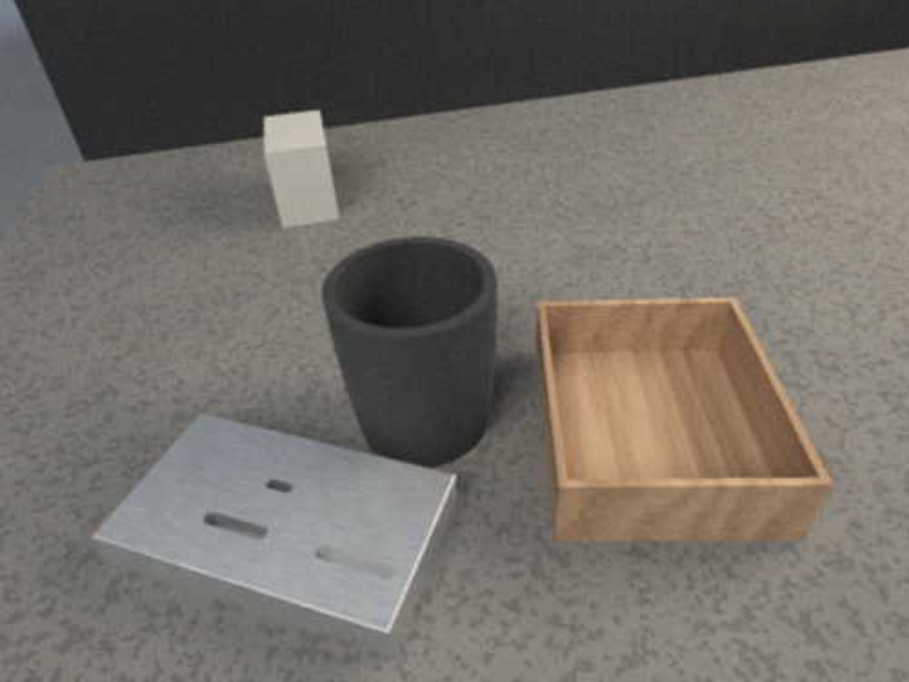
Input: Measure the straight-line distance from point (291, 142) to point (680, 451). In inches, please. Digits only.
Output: 12.2
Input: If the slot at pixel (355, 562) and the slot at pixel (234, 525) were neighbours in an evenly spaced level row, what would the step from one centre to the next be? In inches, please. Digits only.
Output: 2.0
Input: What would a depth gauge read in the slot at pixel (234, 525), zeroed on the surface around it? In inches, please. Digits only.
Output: 0.3
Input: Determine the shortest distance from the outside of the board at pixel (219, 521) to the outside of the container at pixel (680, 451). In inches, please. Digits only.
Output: 1.5
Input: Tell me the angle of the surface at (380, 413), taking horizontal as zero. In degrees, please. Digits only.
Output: 86
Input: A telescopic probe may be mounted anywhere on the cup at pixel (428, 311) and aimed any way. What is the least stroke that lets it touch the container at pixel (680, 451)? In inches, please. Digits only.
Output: 0.8
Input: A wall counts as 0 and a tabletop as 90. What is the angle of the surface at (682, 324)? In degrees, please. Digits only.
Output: 0
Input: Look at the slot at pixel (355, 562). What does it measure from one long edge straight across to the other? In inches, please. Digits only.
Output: 0.2
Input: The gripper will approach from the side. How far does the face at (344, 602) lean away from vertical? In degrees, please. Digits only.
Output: 90
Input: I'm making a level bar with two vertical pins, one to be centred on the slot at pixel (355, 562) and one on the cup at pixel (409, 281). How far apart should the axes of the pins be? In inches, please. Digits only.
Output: 3.4
